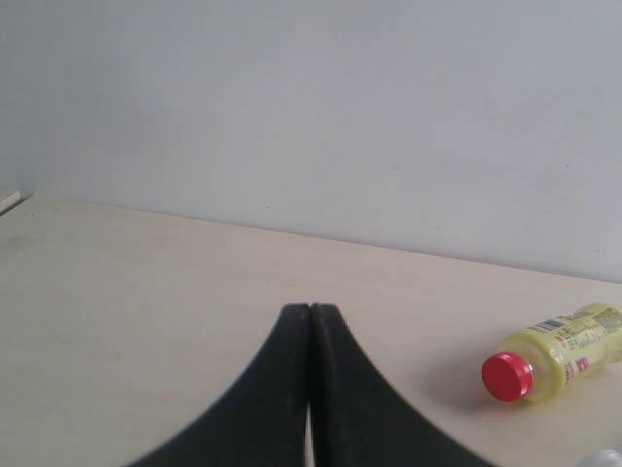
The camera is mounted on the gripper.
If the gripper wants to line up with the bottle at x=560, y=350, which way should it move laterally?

right

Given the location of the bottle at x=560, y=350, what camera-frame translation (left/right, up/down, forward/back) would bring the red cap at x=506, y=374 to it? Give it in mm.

54 mm right / 17 mm up / 14 mm forward

